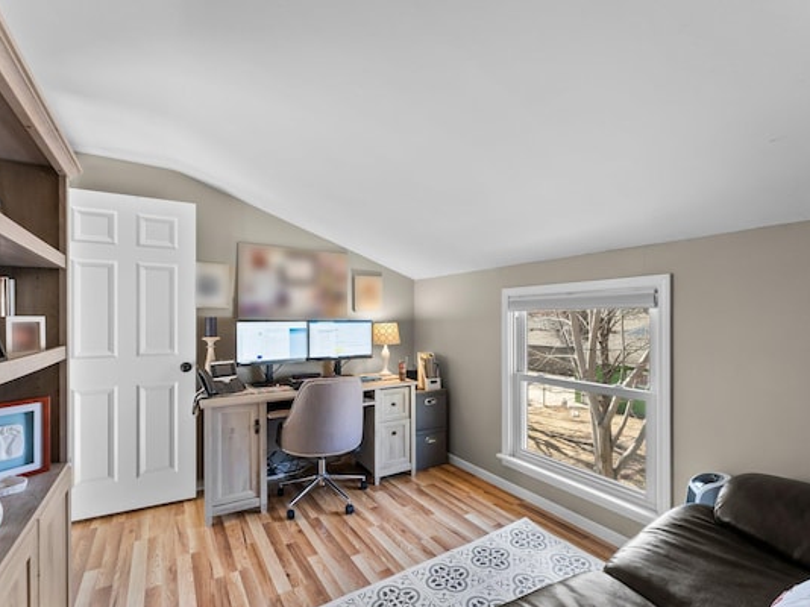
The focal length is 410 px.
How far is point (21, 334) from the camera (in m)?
1.265
